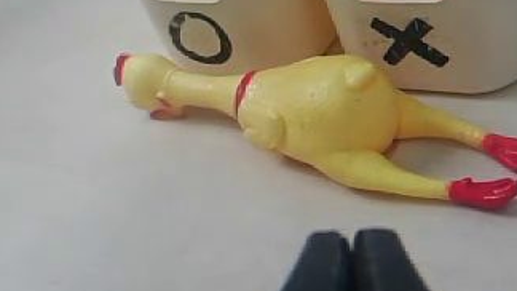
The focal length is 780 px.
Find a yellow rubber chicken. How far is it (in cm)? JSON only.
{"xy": [331, 111], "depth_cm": 54.0}
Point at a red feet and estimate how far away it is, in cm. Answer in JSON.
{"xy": [493, 194], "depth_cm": 49.7}
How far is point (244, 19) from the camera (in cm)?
63.3
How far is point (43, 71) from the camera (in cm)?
81.2
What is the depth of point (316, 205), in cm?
55.2
